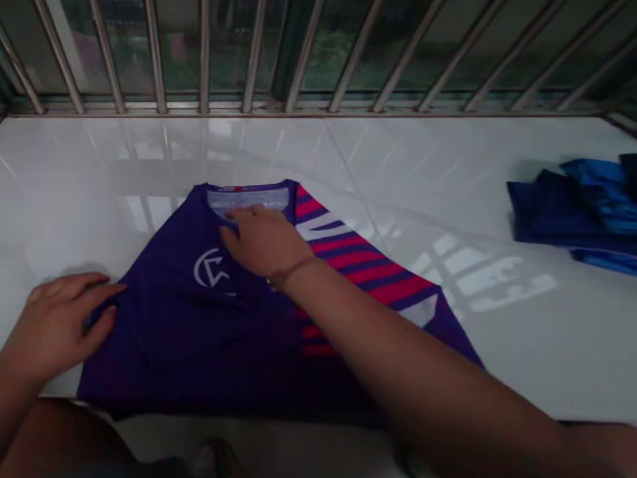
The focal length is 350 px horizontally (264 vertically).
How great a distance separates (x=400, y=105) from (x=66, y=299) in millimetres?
875

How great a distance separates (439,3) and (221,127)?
1.738 feet

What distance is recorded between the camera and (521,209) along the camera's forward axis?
0.73 metres

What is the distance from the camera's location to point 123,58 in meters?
3.56

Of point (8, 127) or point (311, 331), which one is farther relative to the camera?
point (8, 127)

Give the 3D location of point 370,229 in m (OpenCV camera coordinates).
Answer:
(0.076, -0.025, 0.650)

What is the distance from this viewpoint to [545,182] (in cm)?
77.7

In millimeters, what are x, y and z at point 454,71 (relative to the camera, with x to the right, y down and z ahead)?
(293, -477, 825)

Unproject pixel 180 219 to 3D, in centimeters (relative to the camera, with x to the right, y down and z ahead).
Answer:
(-21.8, -3.2, 56.4)

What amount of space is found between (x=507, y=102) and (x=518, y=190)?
0.40m

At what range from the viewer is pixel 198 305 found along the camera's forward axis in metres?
0.49

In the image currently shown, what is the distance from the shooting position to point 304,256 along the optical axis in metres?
0.46

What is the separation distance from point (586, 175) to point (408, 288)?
36.1cm

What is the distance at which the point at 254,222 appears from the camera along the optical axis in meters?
0.48

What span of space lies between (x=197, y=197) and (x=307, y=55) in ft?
1.49

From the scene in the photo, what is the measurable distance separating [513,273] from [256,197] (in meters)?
1.15

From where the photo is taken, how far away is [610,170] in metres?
0.70

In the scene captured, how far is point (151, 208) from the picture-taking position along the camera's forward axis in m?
1.12

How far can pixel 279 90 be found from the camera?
2.632 ft
